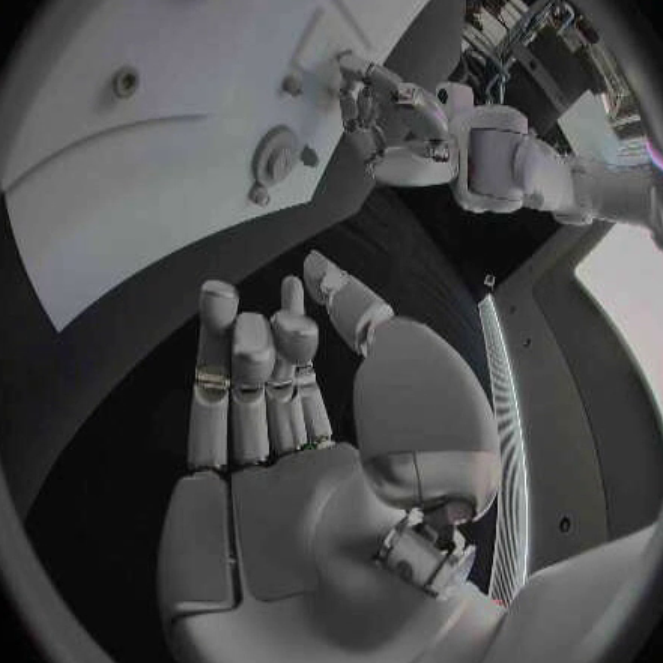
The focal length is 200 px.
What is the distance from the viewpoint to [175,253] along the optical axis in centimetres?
17.0

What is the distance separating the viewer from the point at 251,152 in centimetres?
16.4

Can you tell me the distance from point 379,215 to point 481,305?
177.3 cm

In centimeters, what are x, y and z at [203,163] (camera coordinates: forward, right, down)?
(12.7, -10.8, -11.3)

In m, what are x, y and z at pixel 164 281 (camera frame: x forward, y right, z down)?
(0.178, -0.186, -0.044)

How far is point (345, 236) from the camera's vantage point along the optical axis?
127.1 centimetres

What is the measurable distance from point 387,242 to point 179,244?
5.284 ft

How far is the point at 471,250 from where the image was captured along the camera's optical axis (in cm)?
212.5

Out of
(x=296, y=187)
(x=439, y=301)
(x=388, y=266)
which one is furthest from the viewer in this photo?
(x=439, y=301)

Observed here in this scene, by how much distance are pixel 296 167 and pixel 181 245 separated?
0.18 meters

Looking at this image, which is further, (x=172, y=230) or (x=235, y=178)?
(x=235, y=178)

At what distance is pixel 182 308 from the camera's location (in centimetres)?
23.5

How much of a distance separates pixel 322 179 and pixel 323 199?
0.248 feet

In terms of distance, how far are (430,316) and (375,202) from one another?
96.1 cm

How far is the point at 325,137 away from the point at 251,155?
135 millimetres

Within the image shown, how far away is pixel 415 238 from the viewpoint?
196.0 cm

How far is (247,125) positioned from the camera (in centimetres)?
13.5

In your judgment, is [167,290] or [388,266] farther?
[388,266]

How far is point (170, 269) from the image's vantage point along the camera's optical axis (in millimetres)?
176

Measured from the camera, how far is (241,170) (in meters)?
0.17

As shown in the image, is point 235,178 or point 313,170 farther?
point 313,170

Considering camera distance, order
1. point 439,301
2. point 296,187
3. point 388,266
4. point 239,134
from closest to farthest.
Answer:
1. point 239,134
2. point 296,187
3. point 388,266
4. point 439,301

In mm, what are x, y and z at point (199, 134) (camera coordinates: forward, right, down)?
(105, -101, -119)
